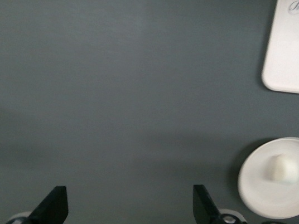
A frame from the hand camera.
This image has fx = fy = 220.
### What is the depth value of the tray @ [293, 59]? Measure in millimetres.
about 464 millimetres

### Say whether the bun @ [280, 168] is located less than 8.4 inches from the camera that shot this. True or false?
false

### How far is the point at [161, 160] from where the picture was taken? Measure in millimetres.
about 514 millimetres

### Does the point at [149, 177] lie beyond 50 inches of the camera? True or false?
false

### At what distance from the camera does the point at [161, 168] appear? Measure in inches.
about 20.4 inches

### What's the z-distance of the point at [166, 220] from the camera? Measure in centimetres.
about 54.0 centimetres

